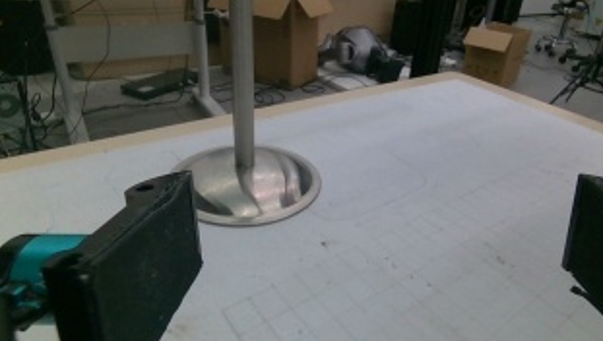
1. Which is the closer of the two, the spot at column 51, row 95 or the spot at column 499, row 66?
The spot at column 51, row 95 is closest.
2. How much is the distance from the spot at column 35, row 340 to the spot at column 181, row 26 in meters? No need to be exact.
approx 1.9 meters
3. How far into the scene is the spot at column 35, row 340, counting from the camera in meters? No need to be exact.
The camera is 0.3 meters from the spot at column 35, row 340.
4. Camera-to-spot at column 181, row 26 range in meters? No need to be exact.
Around 2.0 meters.
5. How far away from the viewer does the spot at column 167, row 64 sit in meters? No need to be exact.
Roughly 2.6 meters.
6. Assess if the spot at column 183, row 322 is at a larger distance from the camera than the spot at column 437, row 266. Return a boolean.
false
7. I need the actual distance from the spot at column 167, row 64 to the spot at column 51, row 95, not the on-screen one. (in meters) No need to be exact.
Somewhere around 0.6 meters.
